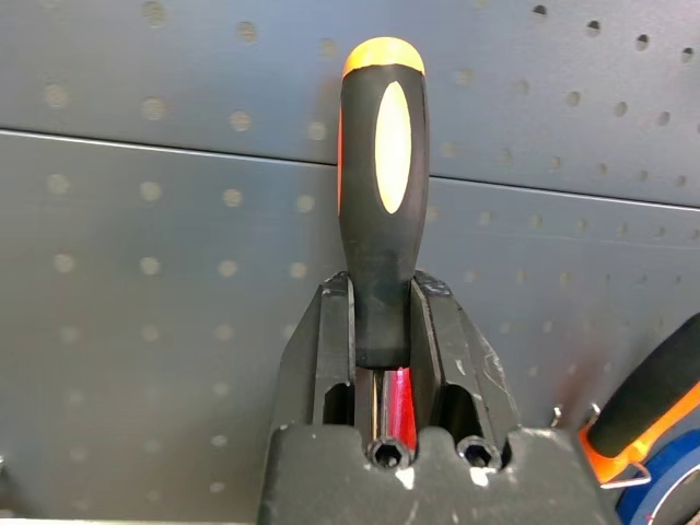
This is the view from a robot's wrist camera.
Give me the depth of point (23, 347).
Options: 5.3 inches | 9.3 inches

5.3 inches

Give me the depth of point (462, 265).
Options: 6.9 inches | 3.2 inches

6.9 inches

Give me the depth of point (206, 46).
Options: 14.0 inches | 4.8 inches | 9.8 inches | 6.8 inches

4.8 inches

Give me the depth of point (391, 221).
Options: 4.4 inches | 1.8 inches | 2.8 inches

4.4 inches

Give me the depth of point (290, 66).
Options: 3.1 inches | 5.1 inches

5.1 inches

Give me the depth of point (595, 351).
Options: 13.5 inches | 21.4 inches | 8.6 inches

8.6 inches

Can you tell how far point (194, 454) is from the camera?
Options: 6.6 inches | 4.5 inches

6.6 inches

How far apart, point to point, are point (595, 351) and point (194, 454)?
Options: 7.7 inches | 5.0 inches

7.7 inches

